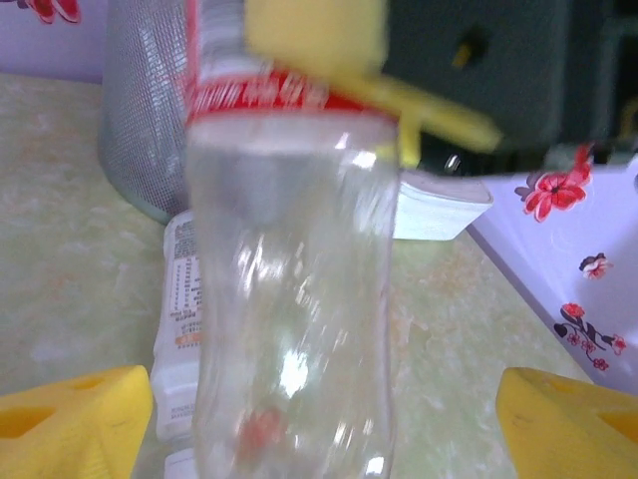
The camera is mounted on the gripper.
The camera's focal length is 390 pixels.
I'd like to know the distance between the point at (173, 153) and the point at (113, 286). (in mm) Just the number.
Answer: 118
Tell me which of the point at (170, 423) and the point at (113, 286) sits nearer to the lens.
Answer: point at (170, 423)
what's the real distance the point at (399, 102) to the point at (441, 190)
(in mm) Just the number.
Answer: 455
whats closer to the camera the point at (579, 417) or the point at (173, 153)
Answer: point at (579, 417)
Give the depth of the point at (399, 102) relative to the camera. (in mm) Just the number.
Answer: 83
